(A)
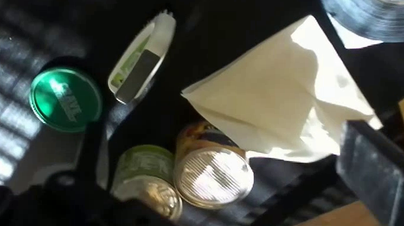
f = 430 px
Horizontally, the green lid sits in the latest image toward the left.
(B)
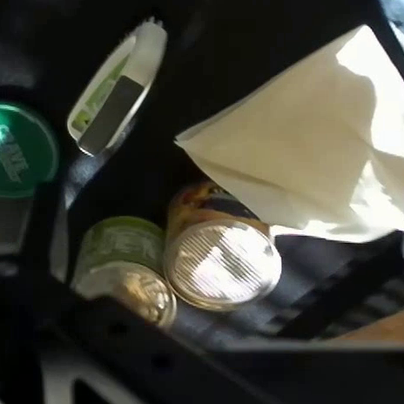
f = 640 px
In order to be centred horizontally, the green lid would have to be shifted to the right.
